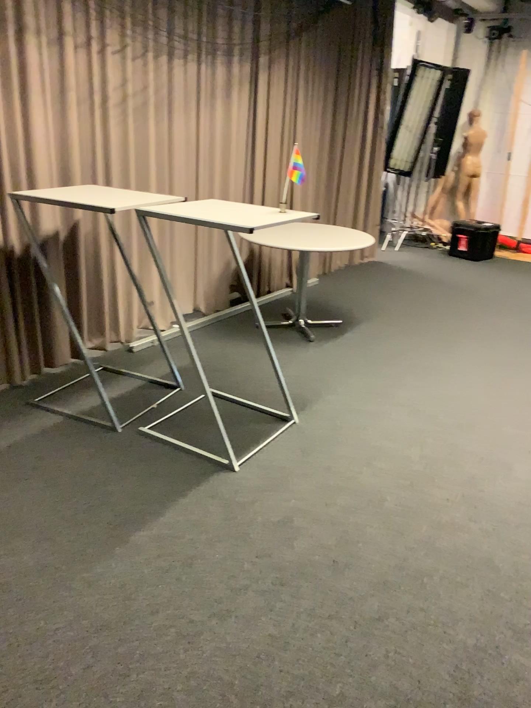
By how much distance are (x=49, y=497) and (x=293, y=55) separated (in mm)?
3959

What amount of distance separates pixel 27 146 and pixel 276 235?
141 cm

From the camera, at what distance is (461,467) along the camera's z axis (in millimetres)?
2805

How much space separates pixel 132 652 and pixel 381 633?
2.50ft

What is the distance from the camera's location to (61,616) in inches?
71.9

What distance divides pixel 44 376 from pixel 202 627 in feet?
6.67

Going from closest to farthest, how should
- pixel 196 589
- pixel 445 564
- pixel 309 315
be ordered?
1. pixel 196 589
2. pixel 445 564
3. pixel 309 315

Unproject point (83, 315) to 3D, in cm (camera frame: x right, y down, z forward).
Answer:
(-113, -19, 365)

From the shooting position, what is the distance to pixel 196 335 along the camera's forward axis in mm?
4289

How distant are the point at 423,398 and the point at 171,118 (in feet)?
7.94

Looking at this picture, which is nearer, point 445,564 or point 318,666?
point 318,666

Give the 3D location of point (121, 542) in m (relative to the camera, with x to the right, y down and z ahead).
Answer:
(-0.52, 0.72, 2.16)

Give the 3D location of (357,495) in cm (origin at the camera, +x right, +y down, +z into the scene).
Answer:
(40, 64, 254)

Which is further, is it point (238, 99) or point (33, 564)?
point (238, 99)

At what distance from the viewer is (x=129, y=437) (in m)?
2.87

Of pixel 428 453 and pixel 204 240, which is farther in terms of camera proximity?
pixel 204 240

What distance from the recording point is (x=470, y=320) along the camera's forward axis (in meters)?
4.96

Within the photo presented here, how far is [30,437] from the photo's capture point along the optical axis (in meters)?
2.82

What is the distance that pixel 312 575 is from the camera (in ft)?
6.78

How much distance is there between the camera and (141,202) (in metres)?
2.51

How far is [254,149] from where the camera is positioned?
15.2 feet

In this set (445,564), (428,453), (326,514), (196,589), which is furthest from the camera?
(428,453)

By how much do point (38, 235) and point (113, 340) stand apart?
84cm
